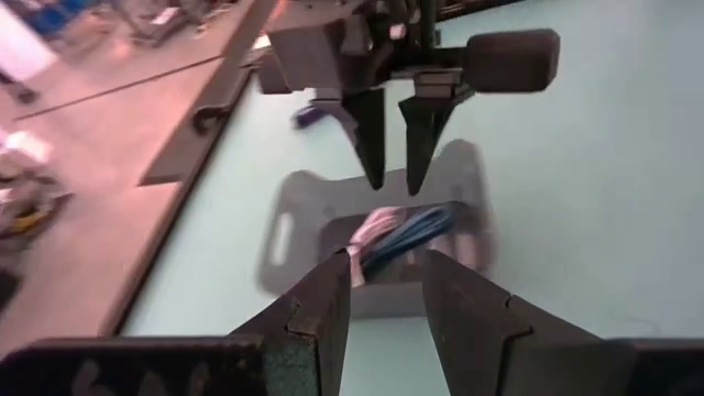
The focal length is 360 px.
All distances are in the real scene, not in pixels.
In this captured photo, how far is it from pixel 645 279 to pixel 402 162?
27.6 centimetres

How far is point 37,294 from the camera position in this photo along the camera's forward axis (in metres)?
2.137

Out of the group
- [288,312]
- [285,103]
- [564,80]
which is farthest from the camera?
[285,103]

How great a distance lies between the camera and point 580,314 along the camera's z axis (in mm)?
291

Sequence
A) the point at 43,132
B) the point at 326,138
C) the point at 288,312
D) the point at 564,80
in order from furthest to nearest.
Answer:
1. the point at 43,132
2. the point at 326,138
3. the point at 564,80
4. the point at 288,312

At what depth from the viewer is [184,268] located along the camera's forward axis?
47.4 centimetres

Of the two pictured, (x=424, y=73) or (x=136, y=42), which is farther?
(x=136, y=42)

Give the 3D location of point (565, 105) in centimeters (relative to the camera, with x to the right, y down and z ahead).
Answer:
(26.0, -11.9, 43.6)

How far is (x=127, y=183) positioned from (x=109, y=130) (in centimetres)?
107.3

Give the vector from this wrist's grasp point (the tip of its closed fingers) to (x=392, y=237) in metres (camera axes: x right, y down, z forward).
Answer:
(0.028, 0.018, 0.258)

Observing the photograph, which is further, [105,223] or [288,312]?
[105,223]

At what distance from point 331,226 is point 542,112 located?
0.975ft

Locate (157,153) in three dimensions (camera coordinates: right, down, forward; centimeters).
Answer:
(-151.0, -36.7, 271.2)

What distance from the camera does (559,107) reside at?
438 mm

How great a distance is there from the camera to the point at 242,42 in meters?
3.544

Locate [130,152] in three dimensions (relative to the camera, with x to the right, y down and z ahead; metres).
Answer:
(-1.832, -0.400, 2.882)

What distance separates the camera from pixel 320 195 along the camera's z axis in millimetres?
404

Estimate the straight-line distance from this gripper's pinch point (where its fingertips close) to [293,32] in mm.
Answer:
129

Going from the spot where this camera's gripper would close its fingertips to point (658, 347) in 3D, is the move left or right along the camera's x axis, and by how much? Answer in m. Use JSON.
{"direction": "right", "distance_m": 0.020}

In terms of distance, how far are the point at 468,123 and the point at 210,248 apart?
384 millimetres

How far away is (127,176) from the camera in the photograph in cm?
265.4

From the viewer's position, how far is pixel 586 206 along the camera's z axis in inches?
13.66

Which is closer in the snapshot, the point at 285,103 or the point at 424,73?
the point at 424,73

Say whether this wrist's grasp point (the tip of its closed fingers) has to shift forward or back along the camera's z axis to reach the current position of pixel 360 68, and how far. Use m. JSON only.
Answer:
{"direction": "forward", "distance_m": 0.070}

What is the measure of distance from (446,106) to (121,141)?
356.2 centimetres

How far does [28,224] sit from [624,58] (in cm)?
368.4

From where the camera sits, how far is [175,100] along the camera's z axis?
3215mm
